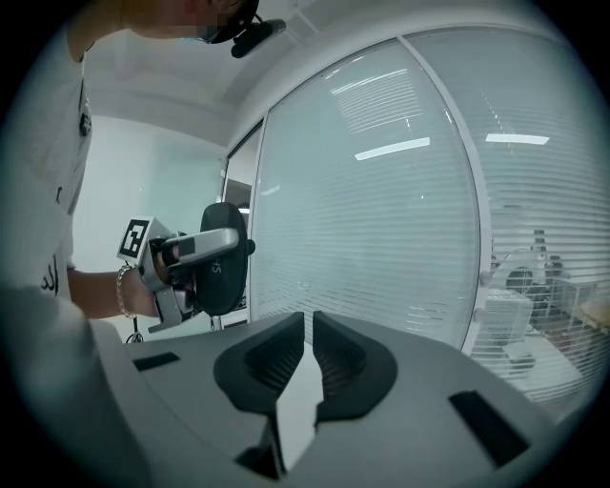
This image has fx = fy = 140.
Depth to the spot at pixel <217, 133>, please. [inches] 60.2 in.
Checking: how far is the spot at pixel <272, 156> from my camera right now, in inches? 32.8 in.
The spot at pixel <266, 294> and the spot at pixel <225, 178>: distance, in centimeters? 155.5 cm.
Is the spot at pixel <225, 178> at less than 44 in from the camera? No.
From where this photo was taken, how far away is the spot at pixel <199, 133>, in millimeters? 1412 mm.
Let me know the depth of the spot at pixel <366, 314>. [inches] 16.9 in.
